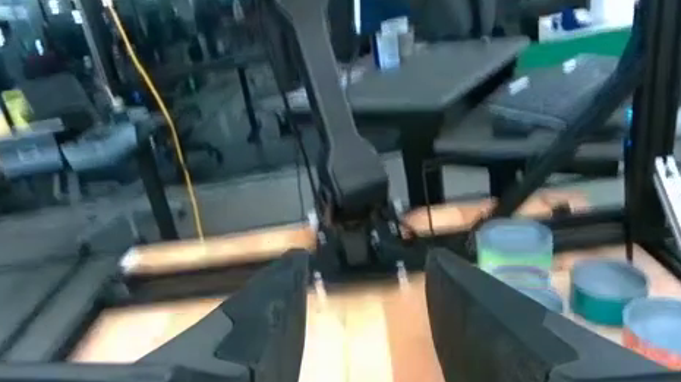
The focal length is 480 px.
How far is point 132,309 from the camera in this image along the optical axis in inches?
25.23

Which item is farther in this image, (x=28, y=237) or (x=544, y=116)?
(x=28, y=237)

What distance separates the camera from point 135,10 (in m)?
3.227

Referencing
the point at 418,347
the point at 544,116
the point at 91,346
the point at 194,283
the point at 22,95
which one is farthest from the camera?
the point at 22,95

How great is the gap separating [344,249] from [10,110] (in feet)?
6.763

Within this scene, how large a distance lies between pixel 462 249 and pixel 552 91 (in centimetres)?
48.3

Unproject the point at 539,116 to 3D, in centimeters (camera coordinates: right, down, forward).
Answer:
(34.1, -12.9, 82.4)

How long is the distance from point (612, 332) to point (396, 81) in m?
0.721

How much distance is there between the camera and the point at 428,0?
0.872 feet

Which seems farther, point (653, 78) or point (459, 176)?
point (459, 176)

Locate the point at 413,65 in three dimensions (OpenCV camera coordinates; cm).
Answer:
(17.9, -31.1, 117.4)

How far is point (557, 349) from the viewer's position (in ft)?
0.209

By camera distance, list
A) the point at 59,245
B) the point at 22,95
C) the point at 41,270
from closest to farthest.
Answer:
1. the point at 22,95
2. the point at 41,270
3. the point at 59,245

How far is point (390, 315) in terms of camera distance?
0.558 metres

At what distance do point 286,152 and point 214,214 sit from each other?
0.881 m

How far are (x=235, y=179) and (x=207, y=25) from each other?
1138 millimetres

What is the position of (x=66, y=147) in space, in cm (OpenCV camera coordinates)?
(-104.0, -16.7, 174.2)

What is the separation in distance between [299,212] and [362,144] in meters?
2.322

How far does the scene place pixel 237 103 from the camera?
3.599 metres

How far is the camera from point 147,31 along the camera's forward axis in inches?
129.20

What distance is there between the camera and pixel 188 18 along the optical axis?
10.847ft

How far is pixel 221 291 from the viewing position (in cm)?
64.2

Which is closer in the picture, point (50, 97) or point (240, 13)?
point (50, 97)
